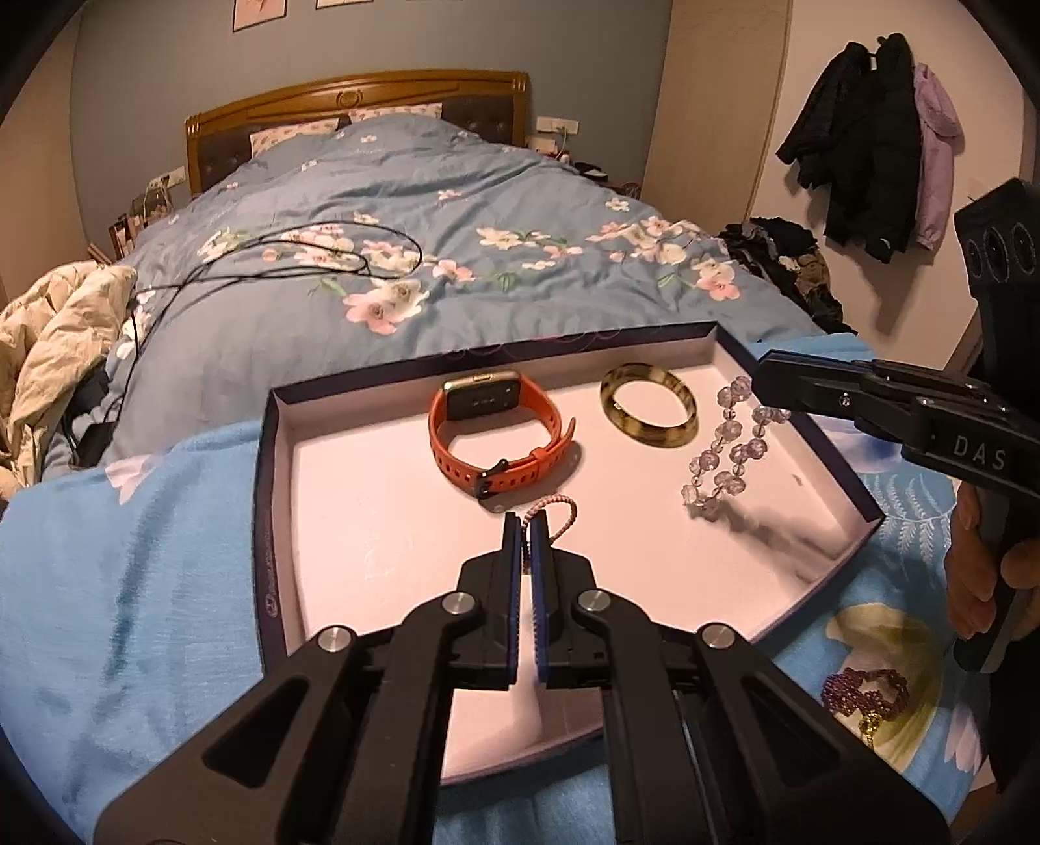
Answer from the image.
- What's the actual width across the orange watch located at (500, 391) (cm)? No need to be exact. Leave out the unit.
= 7
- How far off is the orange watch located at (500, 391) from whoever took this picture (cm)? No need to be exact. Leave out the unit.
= 21
